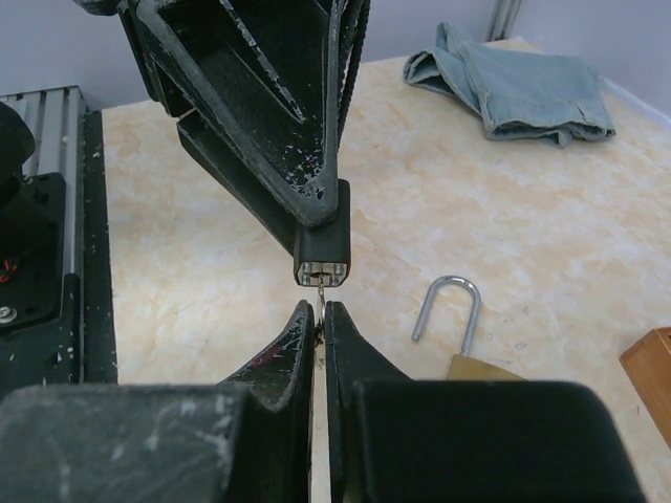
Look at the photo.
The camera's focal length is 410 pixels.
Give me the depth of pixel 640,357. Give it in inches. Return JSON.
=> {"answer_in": 12.2}
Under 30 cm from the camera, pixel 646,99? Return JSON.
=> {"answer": false}
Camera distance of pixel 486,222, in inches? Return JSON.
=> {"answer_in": 16.9}
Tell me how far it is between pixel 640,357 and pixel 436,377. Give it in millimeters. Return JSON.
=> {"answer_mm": 155}
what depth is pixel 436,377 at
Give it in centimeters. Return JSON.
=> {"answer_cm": 31.9}
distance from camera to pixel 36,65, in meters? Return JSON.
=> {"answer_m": 0.558}
